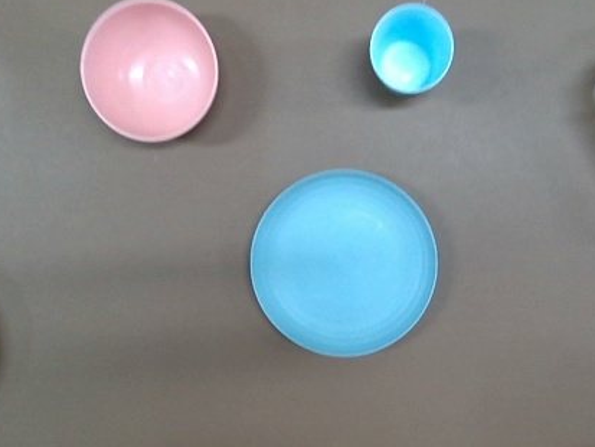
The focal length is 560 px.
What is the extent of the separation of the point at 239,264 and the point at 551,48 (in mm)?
407

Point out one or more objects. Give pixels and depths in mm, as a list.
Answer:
- blue plate (345, 263): 613 mm

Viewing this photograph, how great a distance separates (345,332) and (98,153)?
33.6 centimetres

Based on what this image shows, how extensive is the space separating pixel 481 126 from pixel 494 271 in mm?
159

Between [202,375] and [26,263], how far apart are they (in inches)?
9.31

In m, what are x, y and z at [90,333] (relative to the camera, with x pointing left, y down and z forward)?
(0.237, 0.128, 0.657)

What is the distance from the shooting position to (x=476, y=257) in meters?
0.597

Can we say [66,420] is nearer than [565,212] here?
No

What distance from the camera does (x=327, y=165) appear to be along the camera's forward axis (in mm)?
613

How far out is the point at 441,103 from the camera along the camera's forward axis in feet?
1.946

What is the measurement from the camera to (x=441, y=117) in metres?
0.594

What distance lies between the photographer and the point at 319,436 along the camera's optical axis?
2.061 feet

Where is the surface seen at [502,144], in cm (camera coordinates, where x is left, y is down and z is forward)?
(-22.0, -8.4, 58.7)

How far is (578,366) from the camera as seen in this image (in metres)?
0.587

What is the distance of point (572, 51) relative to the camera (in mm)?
573

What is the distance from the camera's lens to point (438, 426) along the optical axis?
0.610 m
